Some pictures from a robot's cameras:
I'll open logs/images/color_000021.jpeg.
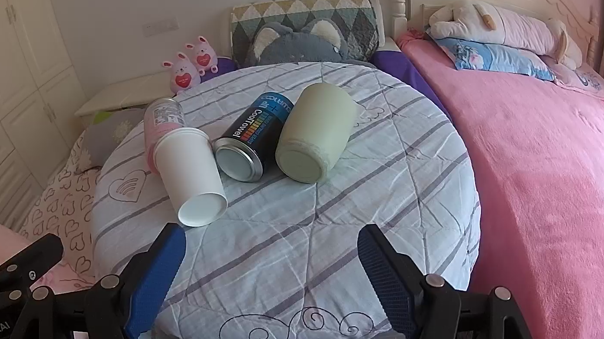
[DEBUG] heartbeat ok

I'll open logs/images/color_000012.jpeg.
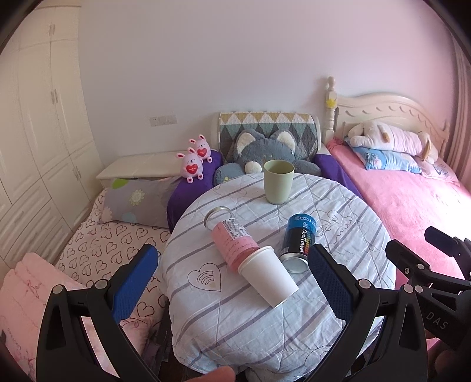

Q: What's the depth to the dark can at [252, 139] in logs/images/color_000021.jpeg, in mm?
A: 281 millimeters
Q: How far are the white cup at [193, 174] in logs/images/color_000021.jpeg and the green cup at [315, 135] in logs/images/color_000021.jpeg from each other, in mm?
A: 126 millimeters
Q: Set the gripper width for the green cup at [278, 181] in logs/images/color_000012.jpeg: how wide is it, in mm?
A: 73 millimeters
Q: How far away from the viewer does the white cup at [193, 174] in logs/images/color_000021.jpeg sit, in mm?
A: 254 millimeters
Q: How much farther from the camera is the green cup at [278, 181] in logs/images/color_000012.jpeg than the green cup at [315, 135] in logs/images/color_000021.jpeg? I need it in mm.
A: 171 millimeters
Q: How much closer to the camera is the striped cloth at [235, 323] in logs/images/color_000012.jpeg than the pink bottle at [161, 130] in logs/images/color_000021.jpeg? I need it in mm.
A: 70 millimeters
